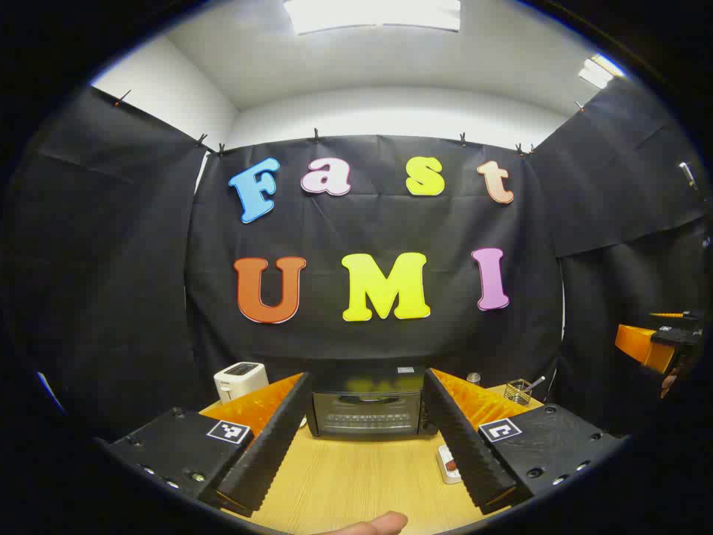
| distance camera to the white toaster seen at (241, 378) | 22.1 in. |
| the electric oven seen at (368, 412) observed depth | 17.9 in. |
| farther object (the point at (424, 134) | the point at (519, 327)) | The point at (424, 134). |
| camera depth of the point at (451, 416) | 3.2 in. |
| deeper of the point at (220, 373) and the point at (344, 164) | The point at (344, 164). |
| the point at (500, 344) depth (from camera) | 30.4 in. |
